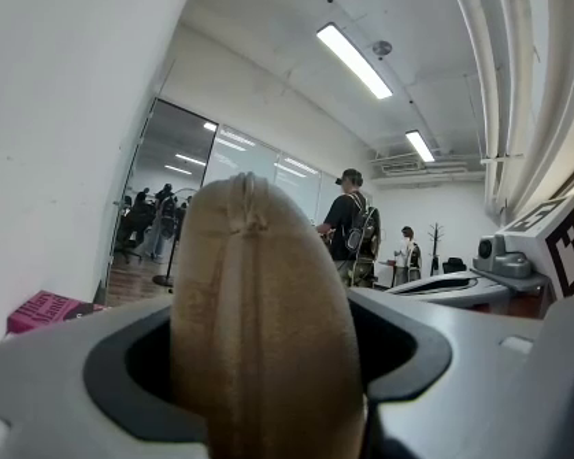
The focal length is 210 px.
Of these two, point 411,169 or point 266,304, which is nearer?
point 266,304

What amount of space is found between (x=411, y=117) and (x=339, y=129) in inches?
59.48

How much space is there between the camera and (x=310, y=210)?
167.09 inches

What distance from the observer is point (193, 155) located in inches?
108.92

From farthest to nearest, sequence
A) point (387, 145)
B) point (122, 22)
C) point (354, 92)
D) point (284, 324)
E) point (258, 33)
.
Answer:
point (387, 145) > point (354, 92) > point (258, 33) > point (122, 22) > point (284, 324)

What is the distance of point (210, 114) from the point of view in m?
2.58

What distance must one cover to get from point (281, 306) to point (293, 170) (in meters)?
3.87

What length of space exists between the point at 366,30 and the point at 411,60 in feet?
2.51

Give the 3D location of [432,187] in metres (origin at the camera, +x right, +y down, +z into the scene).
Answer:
(3.532, -0.903, 4.398)

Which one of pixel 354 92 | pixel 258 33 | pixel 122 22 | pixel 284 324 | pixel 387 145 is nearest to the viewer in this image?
pixel 284 324

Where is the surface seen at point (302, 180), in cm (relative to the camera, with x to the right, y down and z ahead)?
(30.1, -95.6, 393.4)

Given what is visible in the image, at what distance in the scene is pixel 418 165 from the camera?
14.132 feet

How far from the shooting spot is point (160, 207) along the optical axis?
2955 millimetres

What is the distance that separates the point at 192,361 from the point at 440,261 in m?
5.35

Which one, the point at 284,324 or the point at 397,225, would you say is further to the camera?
the point at 397,225

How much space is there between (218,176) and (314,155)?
1963 millimetres

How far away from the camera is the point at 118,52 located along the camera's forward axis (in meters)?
0.40

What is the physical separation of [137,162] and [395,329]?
3.32 metres

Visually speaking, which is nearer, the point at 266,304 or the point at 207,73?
the point at 266,304

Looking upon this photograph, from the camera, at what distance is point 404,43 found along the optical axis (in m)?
1.71

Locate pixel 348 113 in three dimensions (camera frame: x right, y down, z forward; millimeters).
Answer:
(1239, -2220, 3524)

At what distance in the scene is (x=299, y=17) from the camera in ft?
5.54

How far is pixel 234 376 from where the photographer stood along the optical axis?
2.93 inches
